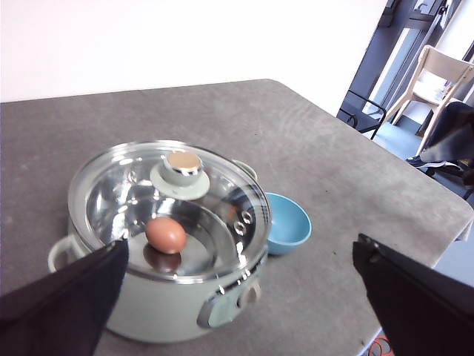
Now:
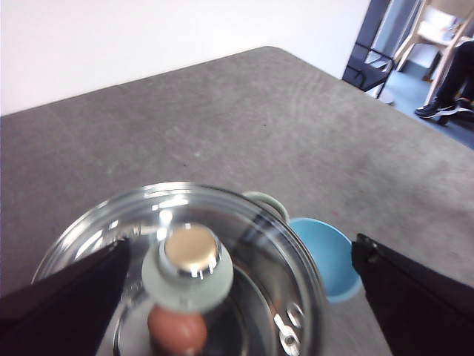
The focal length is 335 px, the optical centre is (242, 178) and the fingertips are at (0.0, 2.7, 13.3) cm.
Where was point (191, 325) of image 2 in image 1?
[176, 232]
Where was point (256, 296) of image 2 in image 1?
[222, 228]
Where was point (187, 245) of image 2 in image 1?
[181, 160]
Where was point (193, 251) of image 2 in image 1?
[184, 163]
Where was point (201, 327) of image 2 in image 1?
[182, 235]
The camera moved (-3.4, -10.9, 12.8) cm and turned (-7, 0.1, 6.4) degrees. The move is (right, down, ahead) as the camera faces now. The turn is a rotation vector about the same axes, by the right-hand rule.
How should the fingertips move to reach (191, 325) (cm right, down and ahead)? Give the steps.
Same point in image 1: (176, 232)
Lens distortion: small
With the camera's turn undone = (176, 232) rotated by (7, -0.1, -6.4) degrees = (180, 198)
Disparity in y = 198 - 325 = -127 px
Pixels from centre = 198 - 178 = 20 px
Depth = (focal length * move down - pixels from centre * move ahead) / disparity = (335 * (-10.9) - 20 * 12.8) / (-127) = (-3651.5 - 256) / (-127) = -3907.5 / (-127) = 30.8 cm
Right of the camera = (x - centre x) * depth / focal length = (191 - 242) * 30.8 / 335 = -4.7 cm
Down from the camera = (y - centre y) * depth / focal length = (325 - 178) * 30.8 / 335 = 13.5 cm
From the fingertips = (right, down, depth) - fingertips = (-4.7, 13.5, 30.8) - (0.0, 2.7, 13.3) = (-4.7, 10.8, 17.5) cm
Would closing now pinch that exact spot? no
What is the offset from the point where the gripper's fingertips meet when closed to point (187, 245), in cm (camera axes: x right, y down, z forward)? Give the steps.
Same point in image 1: (181, 160)
Lens distortion: small
With the camera's turn undone = (181, 160) rotated by (7, -0.1, -6.4) degrees = (176, 126)
Disparity in y = 126 - 245 = -119 px
Pixels from centre = 126 - 178 = -52 px
Depth = (focal length * move down - pixels from centre * move ahead) / disparity = (335 * (-10.9) - (-52) * 12.8) / (-119) = (-3651.5 - (-665.6)) / (-119) = -2985.9 / (-119) = 25.1 cm
Right of the camera = (x - centre x) * depth / focal length = (187 - 242) * 25.1 / 335 = -4.1 cm
Down from the camera = (y - centre y) * depth / focal length = (245 - 178) * 25.1 / 335 = 5.0 cm
From the fingertips = (right, down, depth) - fingertips = (-4.1, 5.0, 25.1) - (0.0, 2.7, 13.3) = (-4.1, 2.3, 11.8) cm
Would closing now pinch that exact spot? no
